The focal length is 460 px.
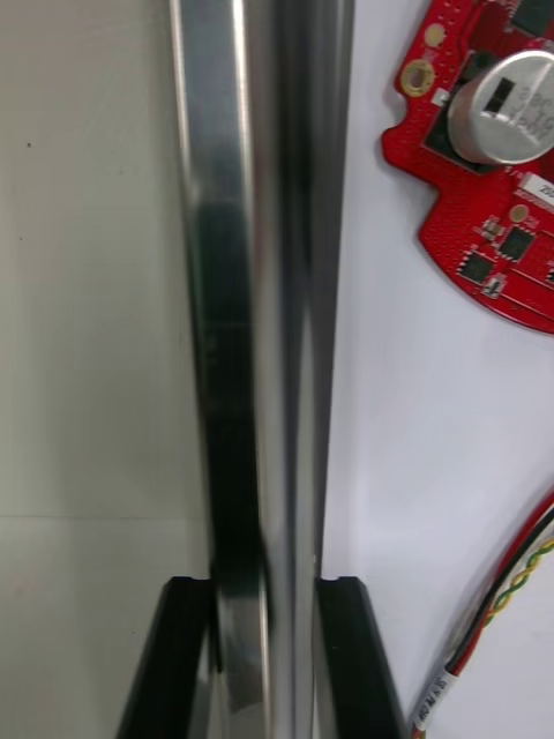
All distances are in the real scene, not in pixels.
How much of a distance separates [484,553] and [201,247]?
108mm

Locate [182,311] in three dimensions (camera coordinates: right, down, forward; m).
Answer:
(-0.019, -0.013, 0.105)

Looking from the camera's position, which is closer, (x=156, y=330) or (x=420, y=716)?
(x=156, y=330)

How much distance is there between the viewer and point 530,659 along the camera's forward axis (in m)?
0.131

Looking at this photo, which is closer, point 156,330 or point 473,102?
point 473,102

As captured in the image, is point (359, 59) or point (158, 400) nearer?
point (359, 59)

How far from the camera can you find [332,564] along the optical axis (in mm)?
122

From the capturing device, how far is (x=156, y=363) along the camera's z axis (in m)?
0.108

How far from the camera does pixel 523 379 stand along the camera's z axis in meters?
0.107

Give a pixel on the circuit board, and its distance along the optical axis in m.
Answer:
(491, 173), 0.090 m

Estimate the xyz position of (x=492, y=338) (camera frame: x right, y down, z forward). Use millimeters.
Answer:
(52, -7, 104)

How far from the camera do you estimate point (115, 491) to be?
0.389 feet

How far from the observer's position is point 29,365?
4.31 inches

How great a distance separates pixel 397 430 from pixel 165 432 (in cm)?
5.7

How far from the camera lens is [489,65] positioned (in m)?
0.082

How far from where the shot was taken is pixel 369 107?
0.090 m

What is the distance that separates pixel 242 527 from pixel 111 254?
6.5cm

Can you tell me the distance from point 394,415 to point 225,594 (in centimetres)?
5.5
